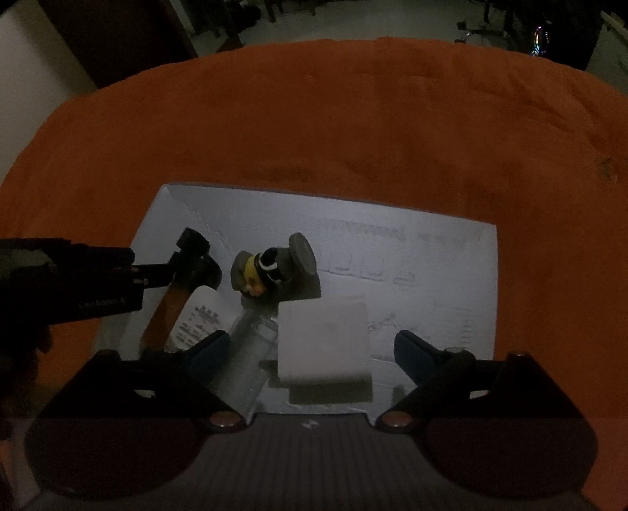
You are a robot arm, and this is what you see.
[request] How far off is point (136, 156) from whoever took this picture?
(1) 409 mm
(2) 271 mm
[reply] (1) 409 mm
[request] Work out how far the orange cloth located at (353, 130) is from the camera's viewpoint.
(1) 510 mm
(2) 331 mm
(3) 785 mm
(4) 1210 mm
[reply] (2) 331 mm
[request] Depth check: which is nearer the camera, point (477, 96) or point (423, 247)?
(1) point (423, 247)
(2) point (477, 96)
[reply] (1) point (423, 247)
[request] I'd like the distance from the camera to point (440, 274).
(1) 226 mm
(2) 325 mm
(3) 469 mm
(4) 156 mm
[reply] (1) 226 mm
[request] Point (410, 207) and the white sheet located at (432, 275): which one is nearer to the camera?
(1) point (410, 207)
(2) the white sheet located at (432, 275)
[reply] (2) the white sheet located at (432, 275)
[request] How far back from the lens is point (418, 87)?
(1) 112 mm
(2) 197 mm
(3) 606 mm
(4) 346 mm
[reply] (4) 346 mm
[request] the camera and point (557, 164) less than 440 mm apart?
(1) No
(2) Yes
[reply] (2) Yes
